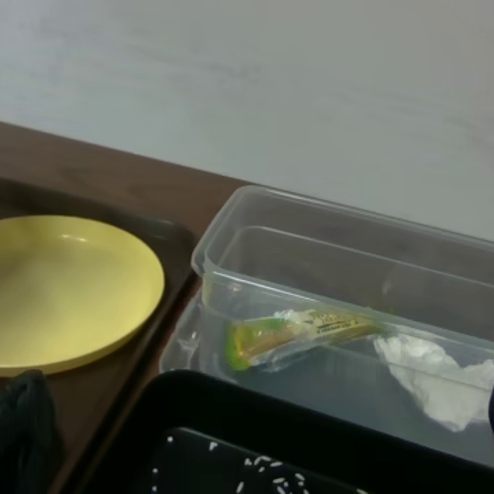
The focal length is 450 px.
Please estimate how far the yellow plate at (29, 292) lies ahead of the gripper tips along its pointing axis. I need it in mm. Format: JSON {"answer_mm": 226}
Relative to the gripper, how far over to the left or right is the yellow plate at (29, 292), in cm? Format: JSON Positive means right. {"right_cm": -18.3}
